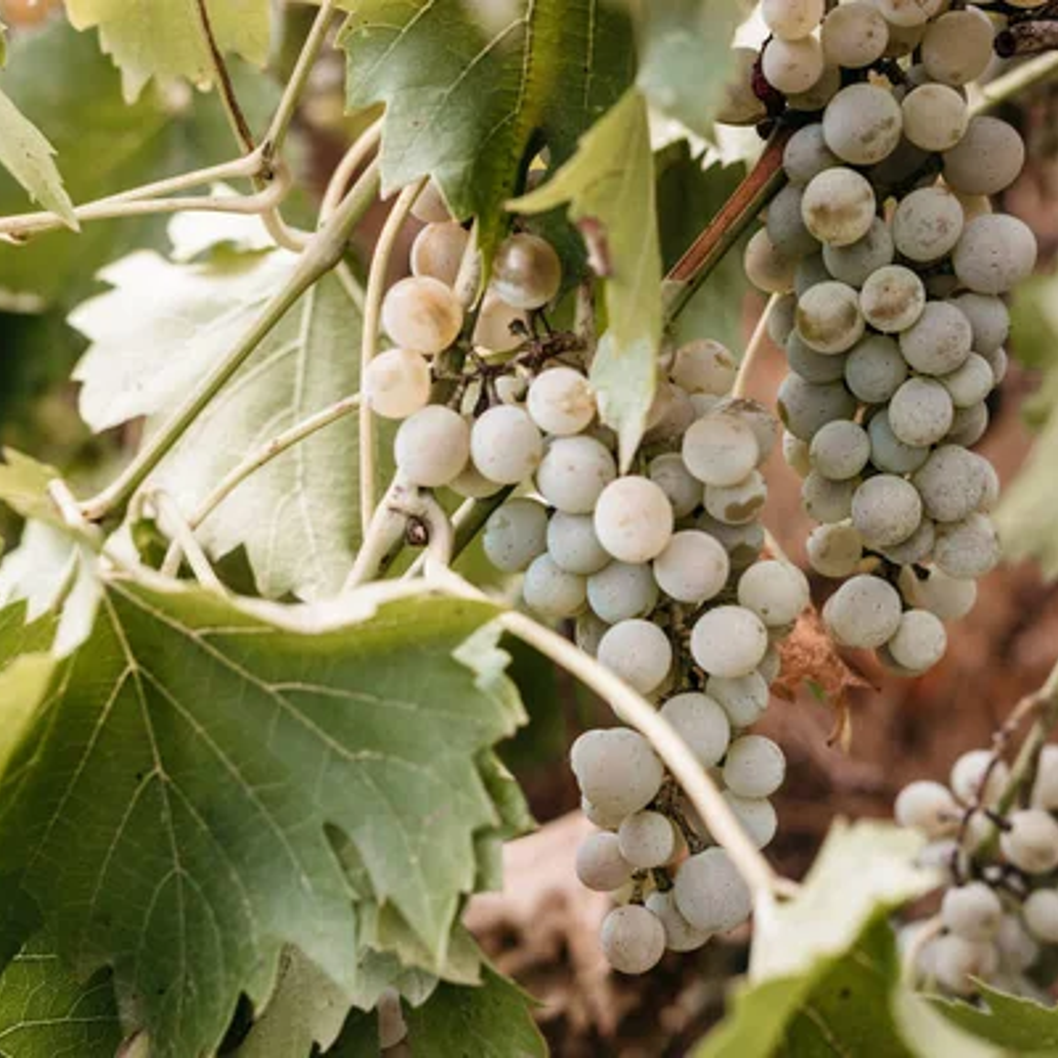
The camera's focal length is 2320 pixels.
direct distance the unripe grape at column 617, row 771–the leaf stem at column 242, row 350 (m): 0.103
the unripe grape at column 617, row 771 distance from viewpoint (m): 0.367
camera range to the grapevine leaf at column 630, row 257 (m): 0.350
distance from camera to the spot at column 480, row 649 (m): 0.360
point-to-point distance the grapevine leaf at column 630, row 257–the spot at column 480, row 649 (m): 0.064
distance the spot at column 268, row 376 to the spot at column 837, row 490 (m): 0.160
